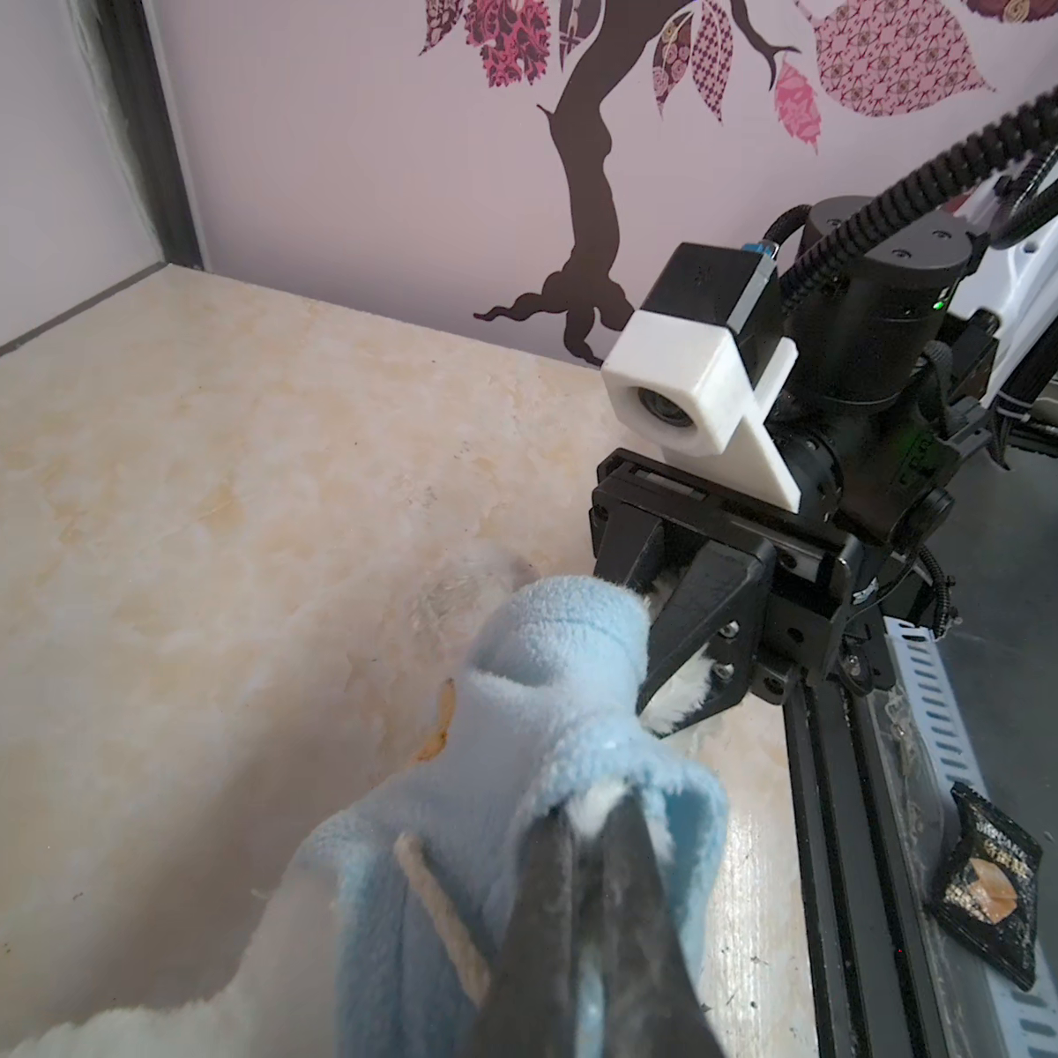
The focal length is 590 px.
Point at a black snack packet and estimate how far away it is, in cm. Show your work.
Position in the image: (987, 875)
Edge pixels: (935, 883), (1037, 888)
Span in the image = sqrt((1037 - 935)^2 + (888 - 883)^2) = 102 px
Physical span: about 5.7 cm
Distance from the camera = focal length * physical span / span in the image = 590 * 5.7 / 102 = 33.0 cm
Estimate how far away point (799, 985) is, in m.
0.30
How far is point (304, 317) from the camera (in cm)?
66.4
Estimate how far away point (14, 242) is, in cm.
56.7
